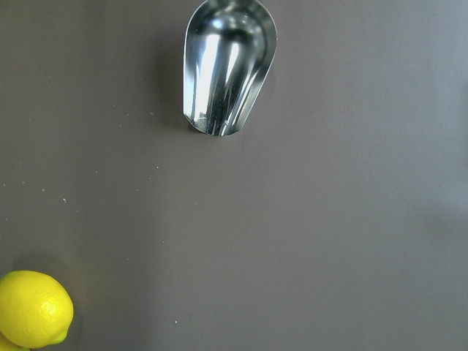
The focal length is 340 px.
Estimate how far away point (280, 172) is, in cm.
39.6
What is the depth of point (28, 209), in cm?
38.9
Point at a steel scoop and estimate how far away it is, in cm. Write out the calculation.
Location: (231, 33)
Edge pixels: (184, 66), (268, 69)
Size in pixels = √((268 − 184)² + (69 − 66)²) = 84 px
Real size ≈ 9.1 cm
Depth = focal length × real size / size in pixels = 340 × 9.1 / 84 = 36.8 cm
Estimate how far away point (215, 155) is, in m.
0.395
